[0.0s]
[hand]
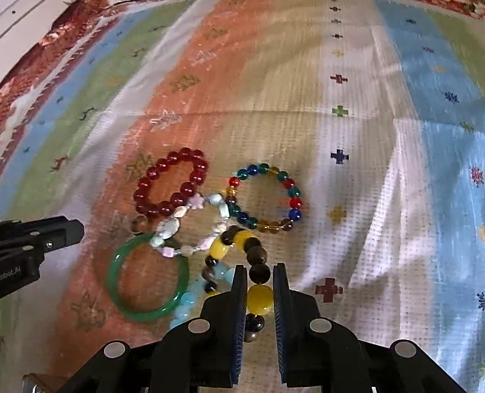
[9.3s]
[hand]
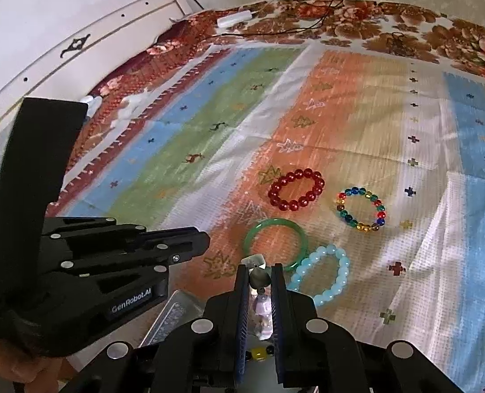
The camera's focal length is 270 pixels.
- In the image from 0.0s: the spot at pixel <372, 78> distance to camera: 11 inches.
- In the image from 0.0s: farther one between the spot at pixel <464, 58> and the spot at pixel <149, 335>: The spot at pixel <464, 58>.
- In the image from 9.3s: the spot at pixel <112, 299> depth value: 4 inches.
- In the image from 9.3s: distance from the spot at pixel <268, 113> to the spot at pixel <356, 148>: 7 inches.
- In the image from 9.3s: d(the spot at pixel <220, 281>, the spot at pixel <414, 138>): 14 inches.
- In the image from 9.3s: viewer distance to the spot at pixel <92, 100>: 29 inches.
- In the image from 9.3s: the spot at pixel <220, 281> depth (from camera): 12 inches.
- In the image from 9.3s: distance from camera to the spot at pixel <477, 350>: 6 inches.
